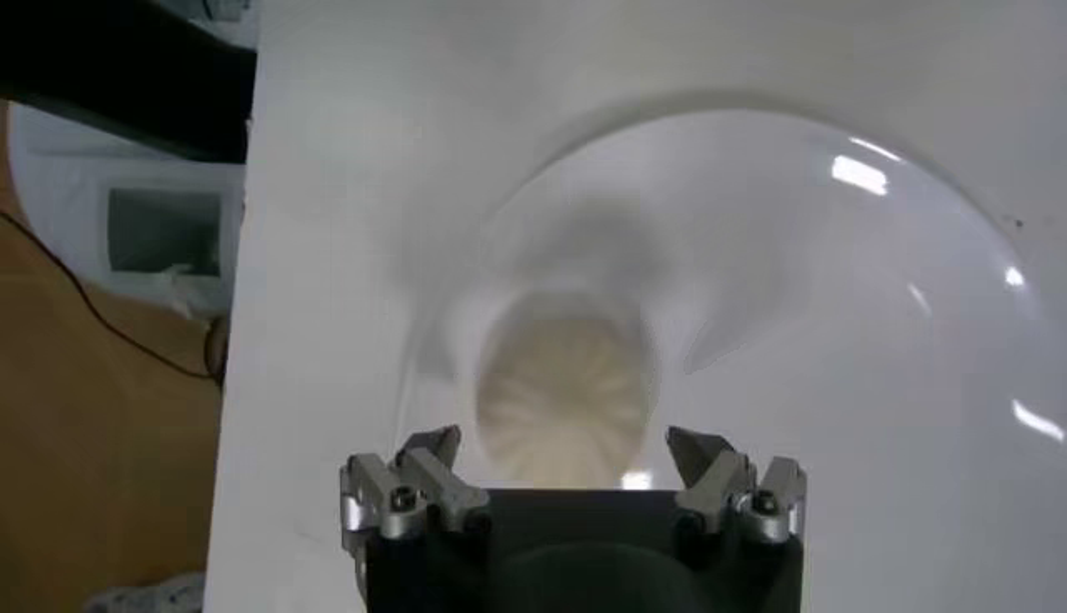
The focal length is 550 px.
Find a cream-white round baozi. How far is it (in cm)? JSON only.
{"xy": [566, 395], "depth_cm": 26.8}
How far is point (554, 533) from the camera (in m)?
0.145
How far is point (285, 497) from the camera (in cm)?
27.4
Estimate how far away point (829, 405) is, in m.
0.273
